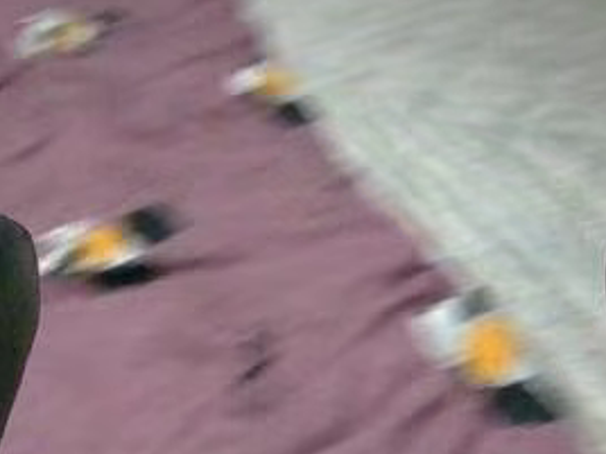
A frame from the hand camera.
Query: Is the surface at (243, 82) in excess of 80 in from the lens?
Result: no
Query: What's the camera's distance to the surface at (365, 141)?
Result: around 33.5 in
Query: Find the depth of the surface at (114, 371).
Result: around 23.4 in
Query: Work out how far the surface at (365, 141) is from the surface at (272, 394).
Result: around 13.9 in
